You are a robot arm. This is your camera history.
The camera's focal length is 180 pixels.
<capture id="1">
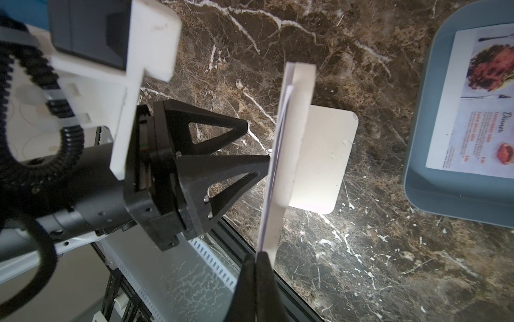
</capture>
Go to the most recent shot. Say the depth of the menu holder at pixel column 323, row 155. Approx. 0.263 metres.
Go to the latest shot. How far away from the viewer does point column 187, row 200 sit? Approx. 0.110 metres.
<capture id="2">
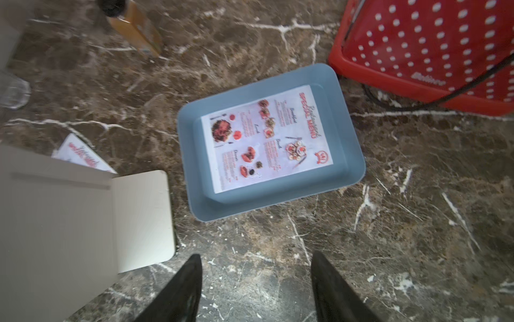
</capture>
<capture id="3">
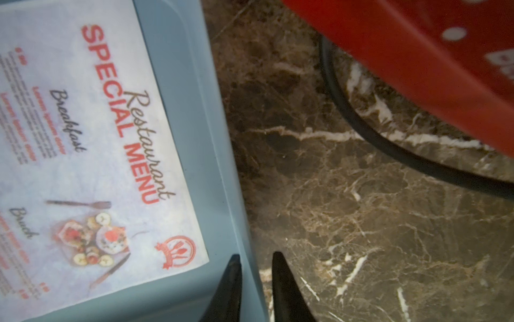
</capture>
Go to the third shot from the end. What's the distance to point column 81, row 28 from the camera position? Approx. 0.072 metres.
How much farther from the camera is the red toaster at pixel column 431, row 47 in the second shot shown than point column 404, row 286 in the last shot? 0.055 metres.
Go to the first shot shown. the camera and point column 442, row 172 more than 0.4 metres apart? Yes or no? No.
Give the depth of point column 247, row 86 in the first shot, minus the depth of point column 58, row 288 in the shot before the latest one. 0.112 metres.
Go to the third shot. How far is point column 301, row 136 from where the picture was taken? Approx. 0.111 metres.
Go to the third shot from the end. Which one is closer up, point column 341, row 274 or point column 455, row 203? Point column 455, row 203.
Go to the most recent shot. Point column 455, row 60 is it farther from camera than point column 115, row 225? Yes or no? No.
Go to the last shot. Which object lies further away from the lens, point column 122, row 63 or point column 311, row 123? Point column 311, row 123.
